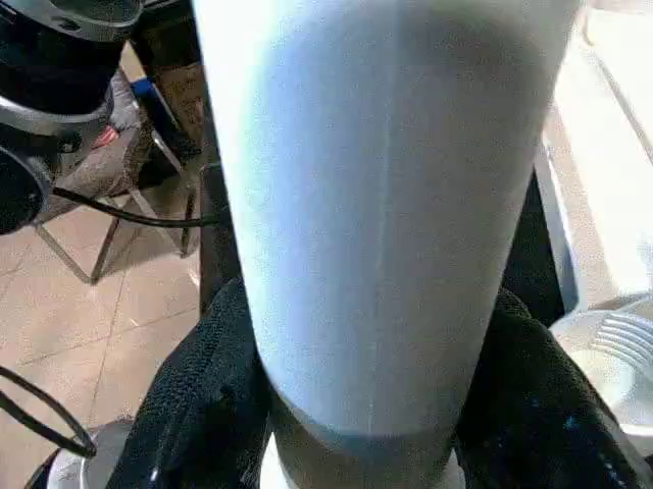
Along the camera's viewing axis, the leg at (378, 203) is 4.8 centimeters out.
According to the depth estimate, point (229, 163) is 5.4 centimeters from the camera.
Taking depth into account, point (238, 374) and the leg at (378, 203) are 3.7 centimeters apart.
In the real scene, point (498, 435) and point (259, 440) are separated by 4.1 centimeters, point to point.
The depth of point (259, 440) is 7.2 centimeters.
